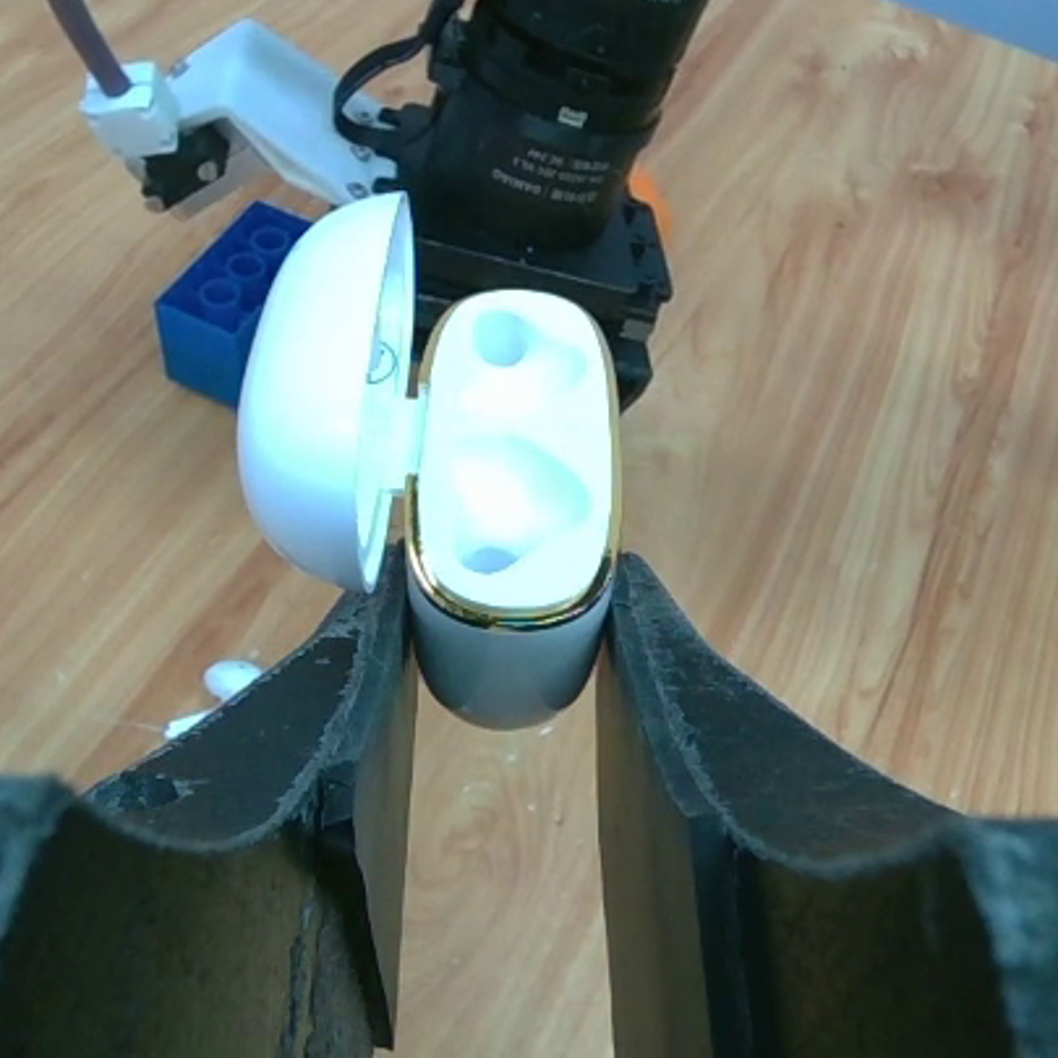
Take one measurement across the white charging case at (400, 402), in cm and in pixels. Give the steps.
Actual size: about 4.6 cm
Edges: (275, 286), (609, 597)
Size in the image = sqrt((609 - 275)^2 + (597 - 286)^2) = 456 px
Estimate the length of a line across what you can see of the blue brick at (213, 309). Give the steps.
Actual size: about 7.1 cm
Edges: (183, 384), (256, 205)
Size in the image = sqrt((256 - 183)^2 + (384 - 205)^2) = 193 px
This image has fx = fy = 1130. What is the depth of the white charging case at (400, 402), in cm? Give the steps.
Depth = focal length * actual size / size in the image = 1130 * 4.6 / 456 = 11.4 cm
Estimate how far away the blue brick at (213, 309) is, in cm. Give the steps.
Depth = focal length * actual size / size in the image = 1130 * 7.1 / 193 = 41.6 cm
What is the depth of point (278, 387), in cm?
10.8
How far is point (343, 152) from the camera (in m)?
0.313
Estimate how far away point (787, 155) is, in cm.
55.4
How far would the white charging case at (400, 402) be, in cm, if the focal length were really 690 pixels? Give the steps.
Depth = focal length * actual size / size in the image = 690 * 4.6 / 456 = 7.0 cm
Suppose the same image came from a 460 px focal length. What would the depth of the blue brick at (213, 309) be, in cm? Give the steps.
Depth = focal length * actual size / size in the image = 460 * 7.1 / 193 = 16.9 cm
